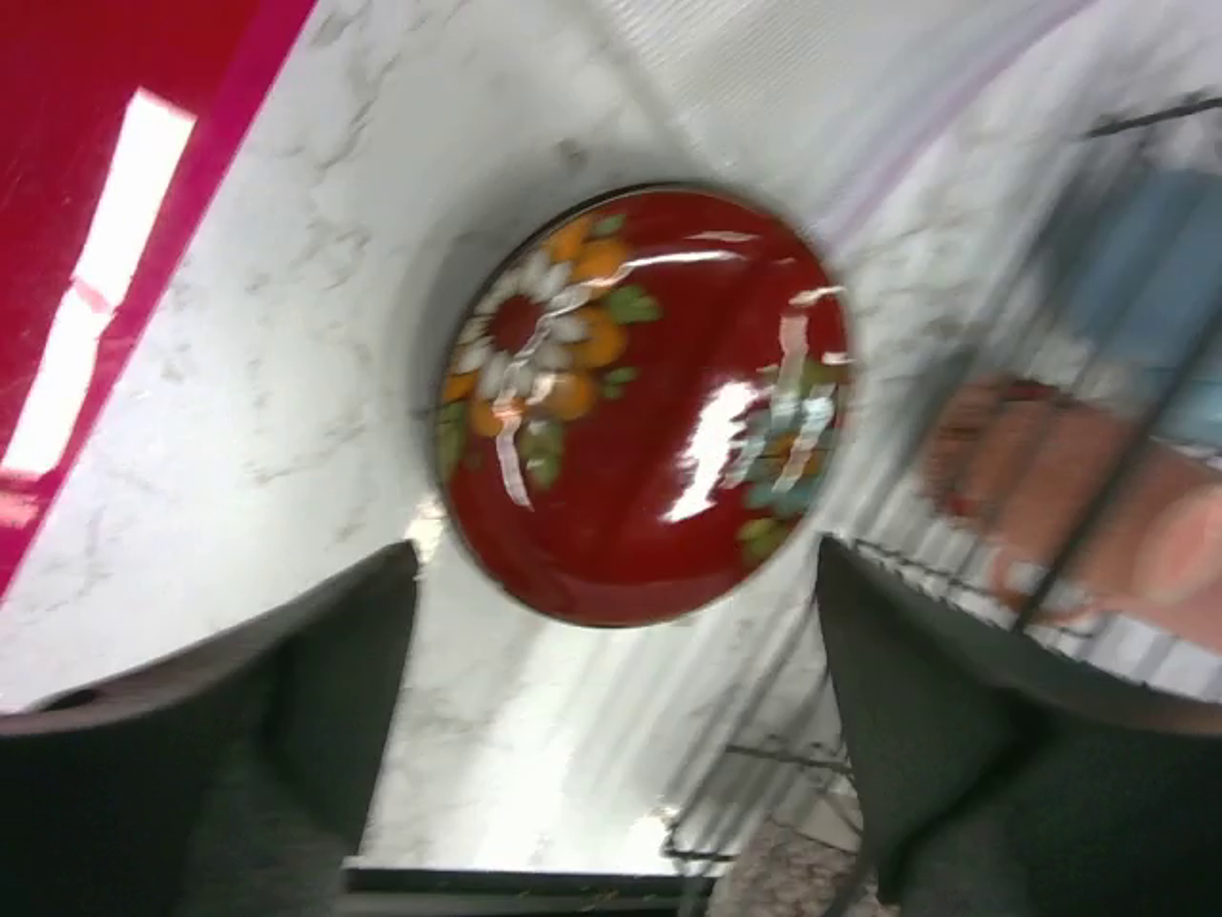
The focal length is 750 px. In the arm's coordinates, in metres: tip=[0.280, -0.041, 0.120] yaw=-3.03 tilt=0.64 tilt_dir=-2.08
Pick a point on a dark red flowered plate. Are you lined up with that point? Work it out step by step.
Dark red flowered plate: pixel (646, 383)
Going straight down, the gripper lands at: (489, 412)
Offset right in the picture ≈ 0.057 m
Offset up in the picture ≈ 0.002 m
Picture right, in the arm's axes = (cos(yaw), sin(yaw)) = (cos(-3.03), sin(-3.03)) = (-0.994, -0.111)
Picture up, in the arm's axes = (-sin(yaw), cos(yaw)) = (0.111, -0.994)
Move = offset right × picture right + offset up × picture up = 0.057 × (-0.994, -0.111) + 0.002 × (0.111, -0.994) = (-0.056, -0.008) m
Target = tip + move = (0.280, -0.041) + (-0.056, -0.008) = (0.224, -0.049) m
Length of the move = √((-0.056)² + (-0.008)²) = 0.057 m
Lined up (within 0.02 m)? 0.057 ≥ 0.02, so no
